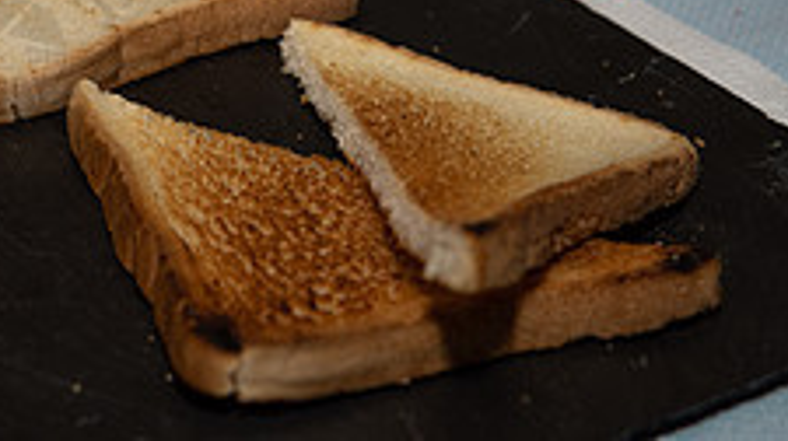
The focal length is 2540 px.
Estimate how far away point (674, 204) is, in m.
0.51
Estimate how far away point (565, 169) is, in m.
0.50
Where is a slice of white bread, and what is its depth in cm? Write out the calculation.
Position in the image: (327, 271)
Edges: (103, 208), (712, 306)
Size in the image = sqrt((712 - 103)**2 + (306 - 208)**2) = 617 px
True size ~ 11.7 cm
Distance = focal length * true size / size in the image = 2540 * 11.7 / 617 = 48.2 cm
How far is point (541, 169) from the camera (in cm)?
50.0
